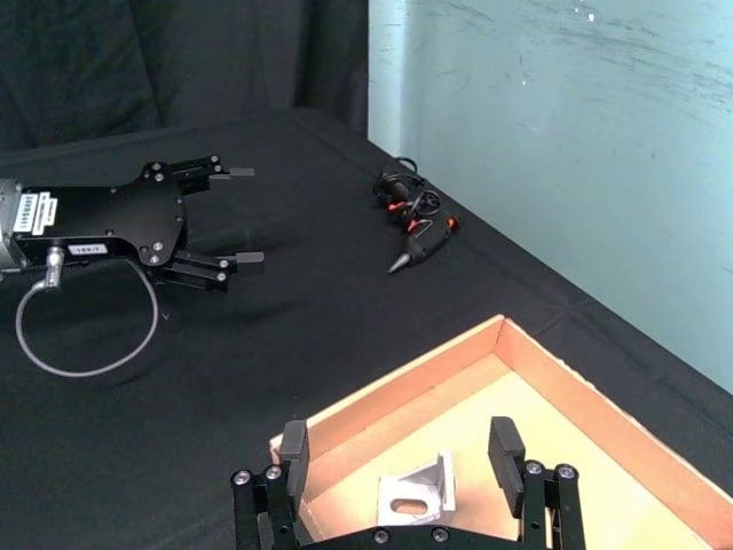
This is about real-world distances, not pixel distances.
* **distance between the spot at pixel <411, 136> and the spot at pixel <316, 503>:** 91 cm.
* **point-to-point distance the spot at pixel <306, 391>–the spot at pixel <198, 363>:** 9 cm.
* **the spot at pixel <233, 409> distance from viewpoint:** 32 cm.
* **the spot at pixel <517, 18> depth value:** 72 cm.
